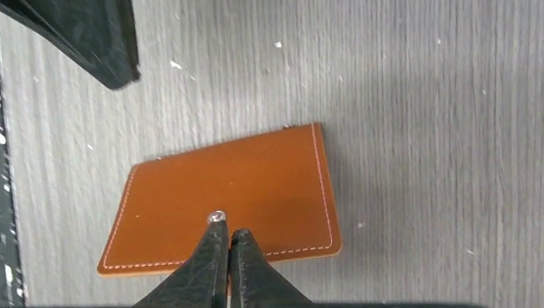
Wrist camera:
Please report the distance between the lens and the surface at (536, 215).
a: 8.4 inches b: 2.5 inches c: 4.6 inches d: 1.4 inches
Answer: a
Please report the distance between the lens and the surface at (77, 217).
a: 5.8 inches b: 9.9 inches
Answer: b
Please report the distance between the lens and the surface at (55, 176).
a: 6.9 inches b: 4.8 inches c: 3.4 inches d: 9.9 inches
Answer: d
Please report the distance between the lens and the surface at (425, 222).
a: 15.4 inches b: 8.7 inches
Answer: b
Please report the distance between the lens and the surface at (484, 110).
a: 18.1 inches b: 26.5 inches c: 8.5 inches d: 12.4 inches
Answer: c
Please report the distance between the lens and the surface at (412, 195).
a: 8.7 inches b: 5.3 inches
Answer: a
